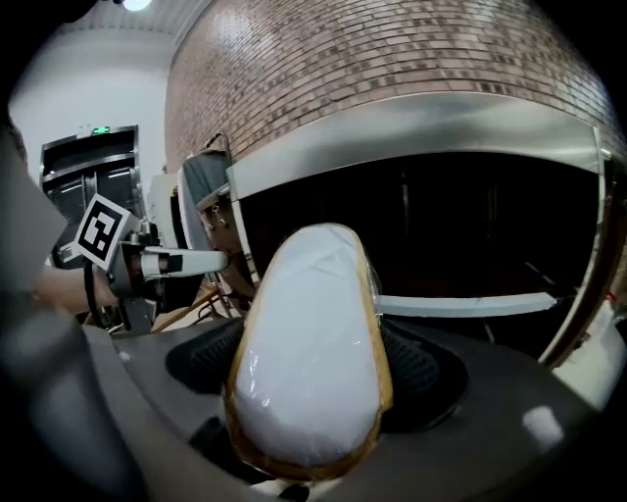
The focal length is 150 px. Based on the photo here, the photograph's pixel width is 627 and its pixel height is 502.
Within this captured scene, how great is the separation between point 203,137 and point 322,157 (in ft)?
5.73

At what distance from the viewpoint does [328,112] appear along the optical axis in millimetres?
585

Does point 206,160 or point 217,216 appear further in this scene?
point 206,160

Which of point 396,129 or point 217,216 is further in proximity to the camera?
point 217,216

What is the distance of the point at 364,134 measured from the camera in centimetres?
16.1

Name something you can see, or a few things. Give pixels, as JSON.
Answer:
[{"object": "shelf rail", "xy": [471, 305]}, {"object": "slipper", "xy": [314, 324]}, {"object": "brick wall", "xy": [392, 59]}]

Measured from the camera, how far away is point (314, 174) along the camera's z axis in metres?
0.21

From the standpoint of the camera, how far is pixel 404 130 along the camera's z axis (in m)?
0.14

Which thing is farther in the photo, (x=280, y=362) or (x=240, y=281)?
(x=240, y=281)

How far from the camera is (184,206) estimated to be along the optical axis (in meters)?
0.61

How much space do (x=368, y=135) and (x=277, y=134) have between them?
84.5 centimetres

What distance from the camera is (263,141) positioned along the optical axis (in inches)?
32.10

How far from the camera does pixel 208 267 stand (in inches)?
6.58

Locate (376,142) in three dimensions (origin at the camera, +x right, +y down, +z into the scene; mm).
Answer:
(84, -136, 158)

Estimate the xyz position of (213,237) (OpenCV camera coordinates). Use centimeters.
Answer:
(-35.9, -4.0, 49.0)

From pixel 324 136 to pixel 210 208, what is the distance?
15.72 inches

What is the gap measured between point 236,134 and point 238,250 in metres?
1.05

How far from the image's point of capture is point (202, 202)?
0.41 meters
